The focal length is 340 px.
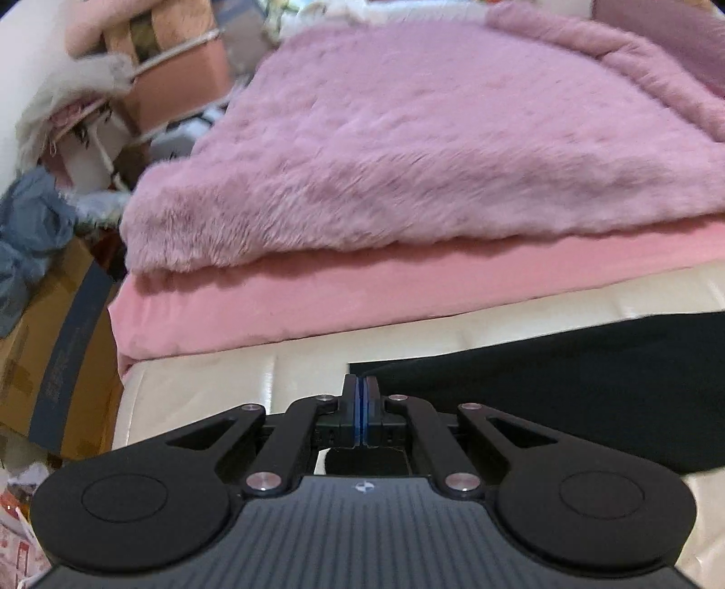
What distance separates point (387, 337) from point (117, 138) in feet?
5.27

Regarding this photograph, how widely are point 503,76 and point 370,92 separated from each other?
1.051ft

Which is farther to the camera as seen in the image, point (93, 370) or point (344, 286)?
point (93, 370)

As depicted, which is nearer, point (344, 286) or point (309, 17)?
point (344, 286)

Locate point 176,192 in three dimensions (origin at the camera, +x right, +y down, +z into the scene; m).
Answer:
(-0.225, -0.126, 0.335)

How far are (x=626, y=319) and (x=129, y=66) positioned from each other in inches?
62.35

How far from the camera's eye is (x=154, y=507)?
0.04 meters

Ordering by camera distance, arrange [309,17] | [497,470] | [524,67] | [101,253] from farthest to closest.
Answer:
[309,17] > [101,253] > [524,67] > [497,470]

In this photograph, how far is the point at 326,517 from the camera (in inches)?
1.96

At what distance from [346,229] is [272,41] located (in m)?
1.77

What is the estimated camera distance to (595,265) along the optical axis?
31.9 centimetres

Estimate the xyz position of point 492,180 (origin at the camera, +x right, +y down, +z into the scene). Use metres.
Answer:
(0.123, -0.117, 0.300)

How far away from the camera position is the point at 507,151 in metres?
0.30

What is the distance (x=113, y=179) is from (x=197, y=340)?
1.19 m

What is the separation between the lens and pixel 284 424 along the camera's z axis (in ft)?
0.27

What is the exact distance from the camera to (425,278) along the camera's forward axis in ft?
1.11

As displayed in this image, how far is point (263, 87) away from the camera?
852mm

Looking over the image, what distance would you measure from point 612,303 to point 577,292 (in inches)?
1.76

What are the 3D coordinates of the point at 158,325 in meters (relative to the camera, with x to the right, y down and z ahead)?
(-0.275, 0.034, 0.382)

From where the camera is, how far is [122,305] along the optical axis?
0.40 metres

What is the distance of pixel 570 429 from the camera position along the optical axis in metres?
0.23

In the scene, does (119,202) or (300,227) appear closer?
(300,227)

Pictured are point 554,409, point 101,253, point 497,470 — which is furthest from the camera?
point 101,253
